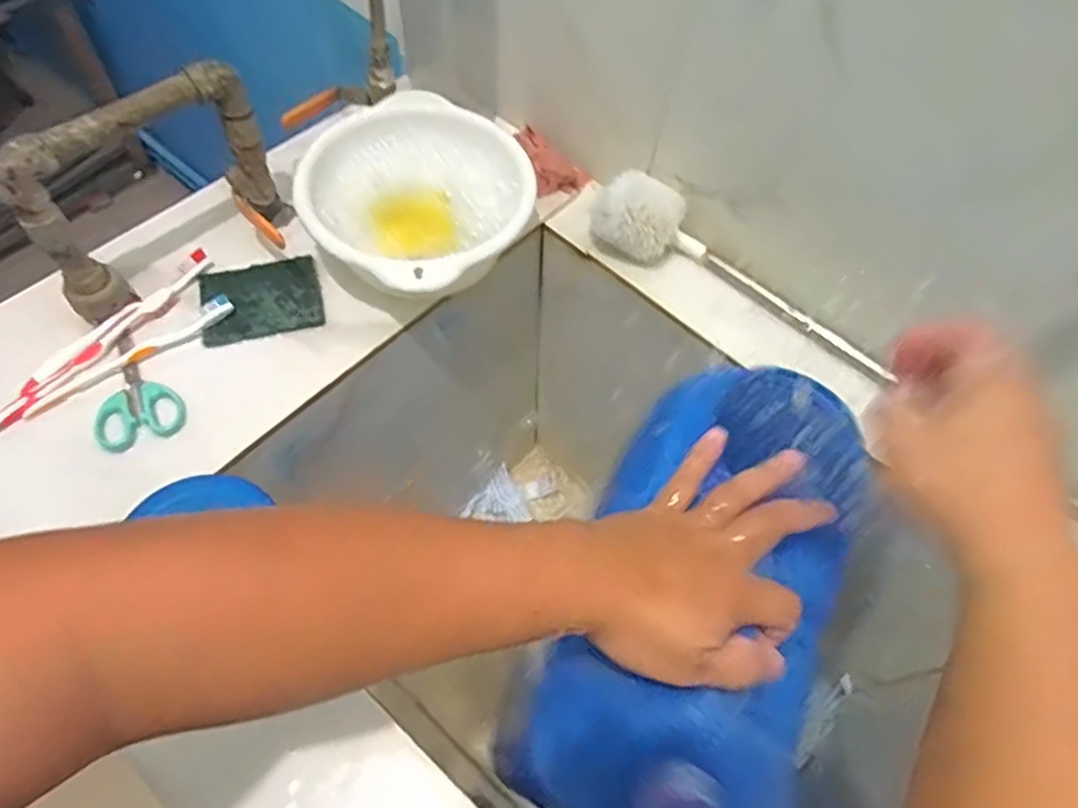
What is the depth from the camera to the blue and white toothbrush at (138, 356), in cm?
56.9
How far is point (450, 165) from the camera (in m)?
0.587
